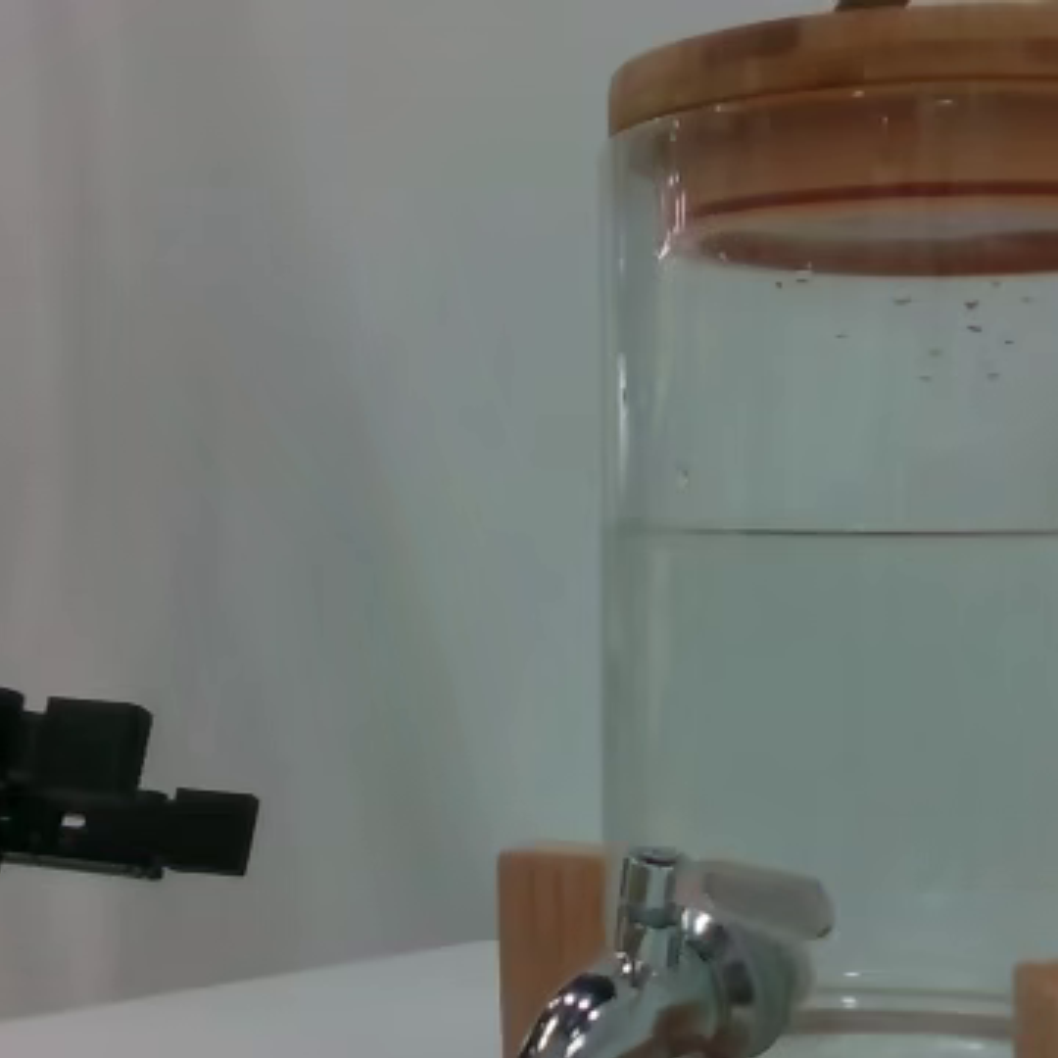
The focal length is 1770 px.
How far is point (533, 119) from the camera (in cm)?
83.9
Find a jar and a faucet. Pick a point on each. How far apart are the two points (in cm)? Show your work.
Jar: pixel (941, 263), depth: about 35.6 cm
Faucet: pixel (706, 977), depth: about 38.1 cm
Gap across the image: about 15.4 cm
Depth gap = 38.1 - 35.6 = 2.5 cm
Straight-line distance = sqrt(gap across the image^2 + depth gap^2) = sqrt(15.4^2 + 2.5^2) = 15.6 cm
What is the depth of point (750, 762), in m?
0.382
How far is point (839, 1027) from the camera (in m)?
0.389
